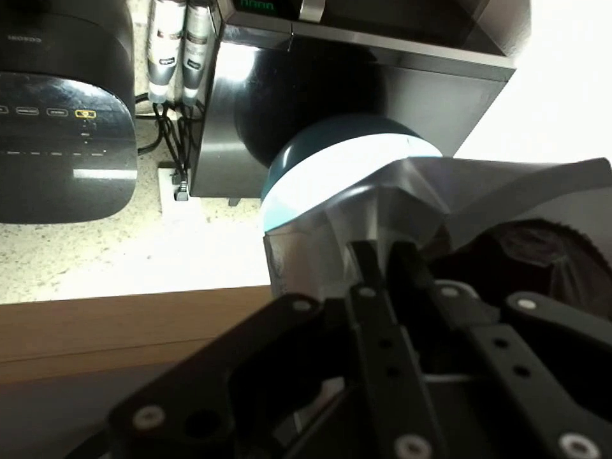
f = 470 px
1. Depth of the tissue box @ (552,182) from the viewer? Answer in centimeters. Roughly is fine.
Estimated at 17 cm.
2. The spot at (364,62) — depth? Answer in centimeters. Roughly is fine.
Maybe 66 cm.
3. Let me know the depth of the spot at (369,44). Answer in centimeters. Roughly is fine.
Looks like 64 cm.
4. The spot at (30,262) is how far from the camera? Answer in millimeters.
About 770 mm.
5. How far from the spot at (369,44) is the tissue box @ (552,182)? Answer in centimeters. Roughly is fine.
roughly 53 cm
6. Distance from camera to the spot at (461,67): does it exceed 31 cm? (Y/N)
Y
